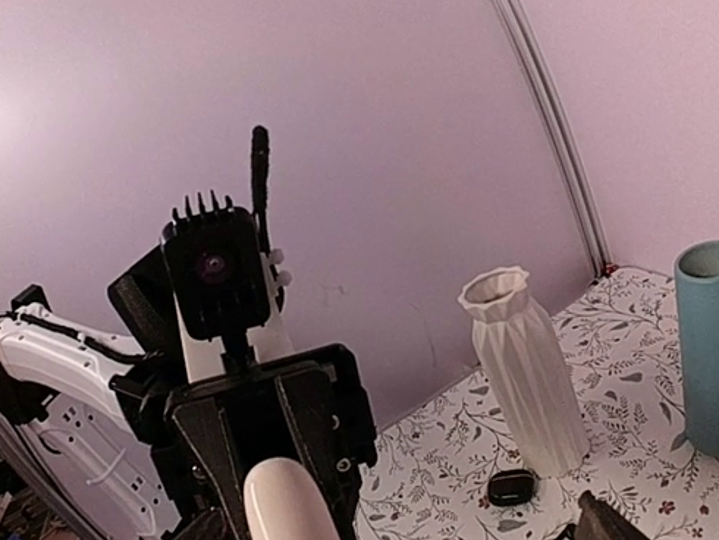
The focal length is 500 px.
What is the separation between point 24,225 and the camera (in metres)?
0.59

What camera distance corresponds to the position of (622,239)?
774 mm

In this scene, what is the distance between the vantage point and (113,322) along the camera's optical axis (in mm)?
648

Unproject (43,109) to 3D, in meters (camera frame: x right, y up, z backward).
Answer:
(-0.433, 0.217, -0.567)

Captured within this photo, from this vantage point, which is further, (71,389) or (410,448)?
(410,448)

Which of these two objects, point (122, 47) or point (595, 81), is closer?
point (122, 47)

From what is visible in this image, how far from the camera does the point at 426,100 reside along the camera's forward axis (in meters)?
0.71

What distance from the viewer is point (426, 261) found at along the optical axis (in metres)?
0.77

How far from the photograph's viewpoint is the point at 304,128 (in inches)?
26.59

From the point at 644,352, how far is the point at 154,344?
1.952 ft

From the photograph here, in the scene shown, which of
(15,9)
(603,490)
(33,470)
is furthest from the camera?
(33,470)

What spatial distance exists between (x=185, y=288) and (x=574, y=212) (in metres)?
0.79

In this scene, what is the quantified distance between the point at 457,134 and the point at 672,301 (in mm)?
418

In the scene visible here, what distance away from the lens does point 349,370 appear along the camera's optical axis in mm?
228

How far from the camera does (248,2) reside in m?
0.62

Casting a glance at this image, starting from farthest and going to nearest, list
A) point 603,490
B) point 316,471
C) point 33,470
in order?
point 33,470 > point 603,490 > point 316,471

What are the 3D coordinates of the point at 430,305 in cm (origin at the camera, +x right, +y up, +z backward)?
(11.2, -5.7, -78.4)

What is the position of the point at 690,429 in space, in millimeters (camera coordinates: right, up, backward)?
(339, -165, -419)

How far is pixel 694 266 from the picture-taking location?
0.38 meters

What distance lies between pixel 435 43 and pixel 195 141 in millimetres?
378

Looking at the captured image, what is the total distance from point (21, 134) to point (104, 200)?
0.16 metres

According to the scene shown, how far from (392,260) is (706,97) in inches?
19.53

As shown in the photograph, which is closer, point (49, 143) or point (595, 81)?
point (49, 143)
